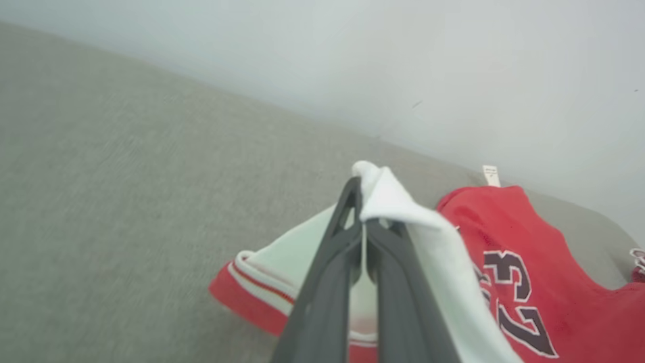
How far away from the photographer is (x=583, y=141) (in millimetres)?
620

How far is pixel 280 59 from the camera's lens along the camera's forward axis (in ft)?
1.668

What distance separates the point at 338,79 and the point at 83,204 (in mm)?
404

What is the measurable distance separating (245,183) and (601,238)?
1.855 ft

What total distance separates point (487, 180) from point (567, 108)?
320 mm

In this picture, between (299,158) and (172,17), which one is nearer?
(299,158)

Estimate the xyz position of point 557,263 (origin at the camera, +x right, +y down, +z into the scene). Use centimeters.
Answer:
(26.0, 9.2, 33.4)

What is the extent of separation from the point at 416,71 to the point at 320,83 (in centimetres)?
15.8

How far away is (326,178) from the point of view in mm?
311

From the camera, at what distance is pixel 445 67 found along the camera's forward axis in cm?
51.7

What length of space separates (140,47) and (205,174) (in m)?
0.347

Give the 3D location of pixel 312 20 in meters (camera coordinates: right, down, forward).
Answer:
(-0.013, -0.232, 0.471)

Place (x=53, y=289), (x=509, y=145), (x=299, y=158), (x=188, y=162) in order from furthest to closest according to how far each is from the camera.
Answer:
(x=509, y=145)
(x=299, y=158)
(x=188, y=162)
(x=53, y=289)

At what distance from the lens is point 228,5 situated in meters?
0.456

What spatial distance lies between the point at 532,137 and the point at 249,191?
23.66 inches

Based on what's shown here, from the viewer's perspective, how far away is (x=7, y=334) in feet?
0.514

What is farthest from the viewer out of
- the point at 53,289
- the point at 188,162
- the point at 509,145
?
the point at 509,145

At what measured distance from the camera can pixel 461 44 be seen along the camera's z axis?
0.493 meters

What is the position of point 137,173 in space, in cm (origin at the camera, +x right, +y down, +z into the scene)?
(-12.8, -0.6, 24.0)

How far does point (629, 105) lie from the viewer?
56.7 centimetres

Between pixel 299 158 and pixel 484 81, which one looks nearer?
pixel 299 158

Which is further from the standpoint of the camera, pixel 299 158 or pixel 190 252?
pixel 299 158

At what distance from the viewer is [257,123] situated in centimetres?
34.1
